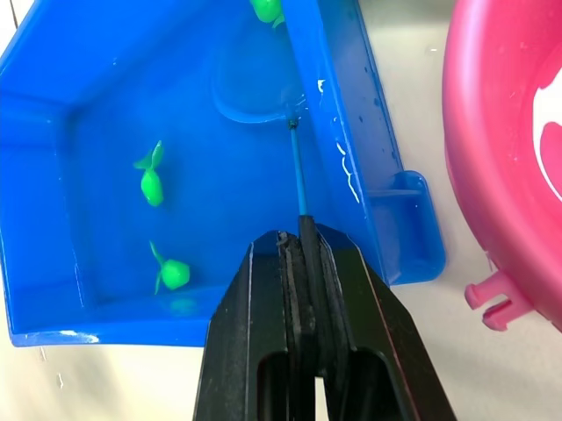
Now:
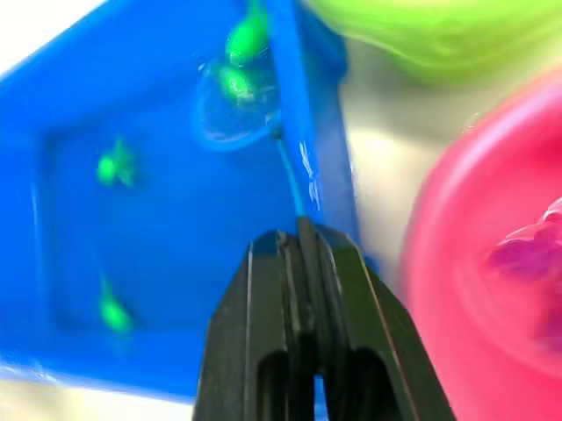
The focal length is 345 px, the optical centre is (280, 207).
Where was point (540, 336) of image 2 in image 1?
out of view
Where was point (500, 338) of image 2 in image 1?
out of view
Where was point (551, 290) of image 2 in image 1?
out of view
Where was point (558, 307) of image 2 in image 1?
out of view
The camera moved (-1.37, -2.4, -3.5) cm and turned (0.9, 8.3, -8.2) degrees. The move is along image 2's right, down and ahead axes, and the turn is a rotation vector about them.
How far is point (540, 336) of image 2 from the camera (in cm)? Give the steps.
Same point in image 1: out of view, so can't triangulate
Depth by eye: about 13.9 cm
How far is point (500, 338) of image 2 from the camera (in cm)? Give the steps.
Same point in image 1: out of view, so can't triangulate
Depth by eye: about 14.3 cm
